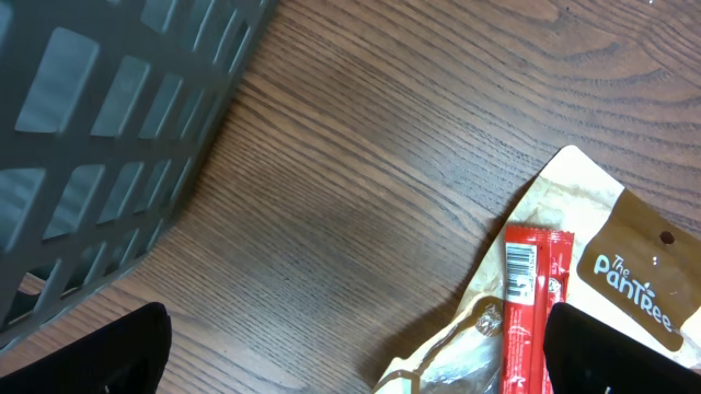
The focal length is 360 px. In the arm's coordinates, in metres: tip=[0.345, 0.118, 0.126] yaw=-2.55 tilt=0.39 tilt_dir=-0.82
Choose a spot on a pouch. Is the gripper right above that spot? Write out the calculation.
Pouch: at (613, 257)
Going straight down, the gripper lands at: (364, 236)
Gap right in the picture ~ 0.141 m
Gap up in the picture ~ -0.005 m
Picture right, in the arm's axes = (cos(yaw), sin(yaw)) = (cos(-2.55), sin(-2.55)) = (-0.830, -0.558)
Picture up, in the arm's axes = (-sin(yaw), cos(yaw)) = (0.558, -0.830)
Move = gap right * picture right + gap up * picture up = 0.141 * (-0.830, -0.558) + (-0.005) * (0.558, -0.830) = (-0.120, -0.075) m
Target = tip + move = (0.345, 0.118) + (-0.120, -0.075) = (0.225, 0.043) m
Length of the move = sqrt((-0.120)**2 + (-0.075)**2) = 0.142 m
Lined up (within 0.02 m)? 0.142 >= 0.02, so no
